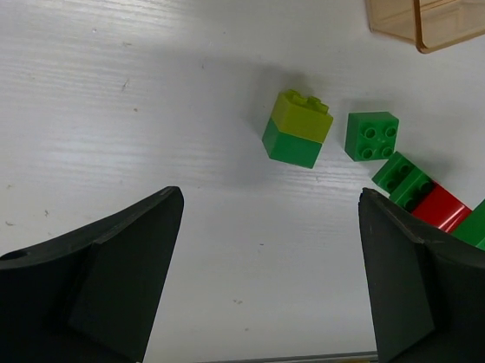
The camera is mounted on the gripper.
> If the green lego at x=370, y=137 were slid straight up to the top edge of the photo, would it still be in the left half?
No
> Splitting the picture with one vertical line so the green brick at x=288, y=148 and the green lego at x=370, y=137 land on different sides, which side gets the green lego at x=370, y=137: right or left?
Right
